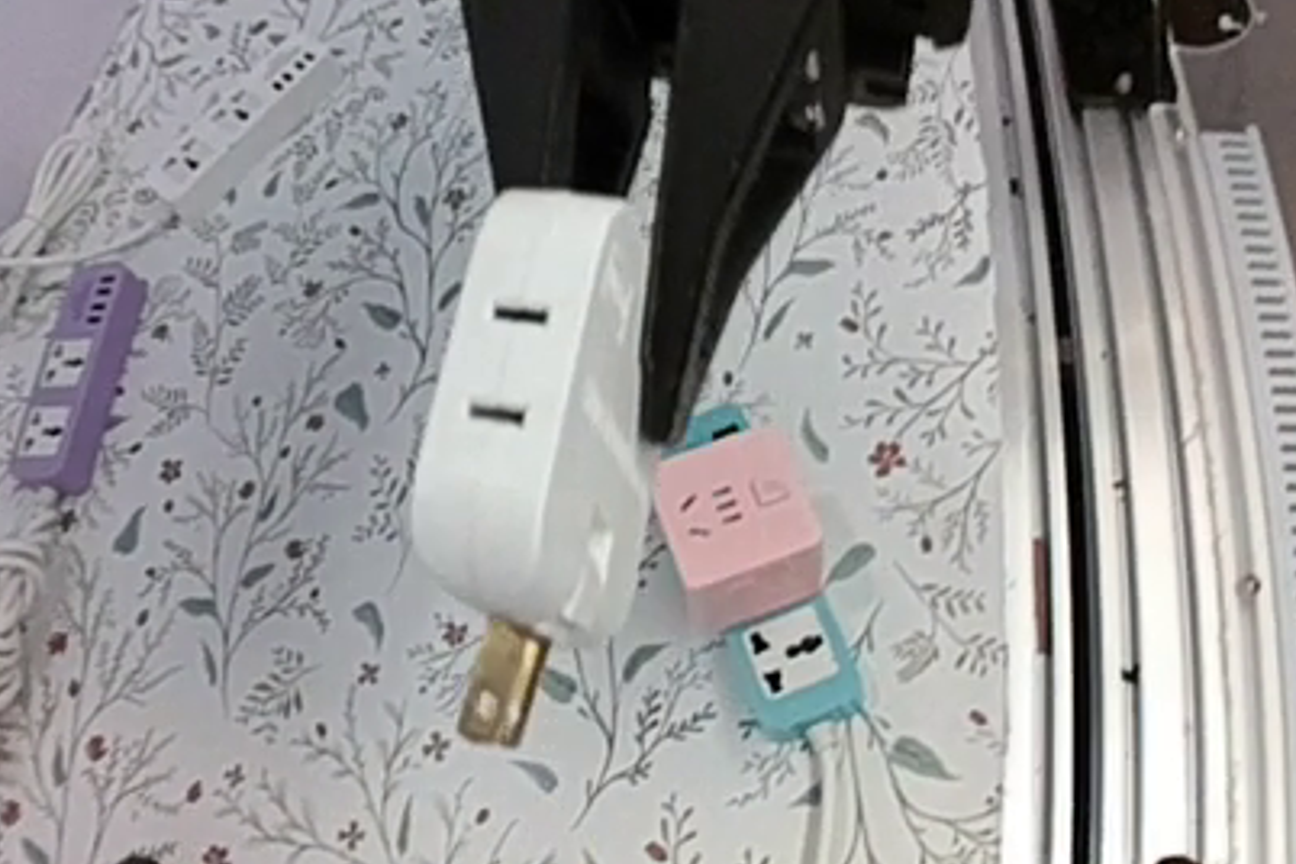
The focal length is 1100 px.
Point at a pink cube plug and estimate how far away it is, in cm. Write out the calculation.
Position in the image: (743, 533)
Edge pixels: (673, 551), (811, 506)
Size in pixels = √((811 − 673)² + (551 − 506)²) = 145 px
True size ≈ 5.8 cm
Depth = focal length × true size ÷ size in pixels = 1100 × 5.8 ÷ 145 = 44.0 cm
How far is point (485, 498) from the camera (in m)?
0.127
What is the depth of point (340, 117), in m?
0.737
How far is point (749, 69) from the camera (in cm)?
15.3
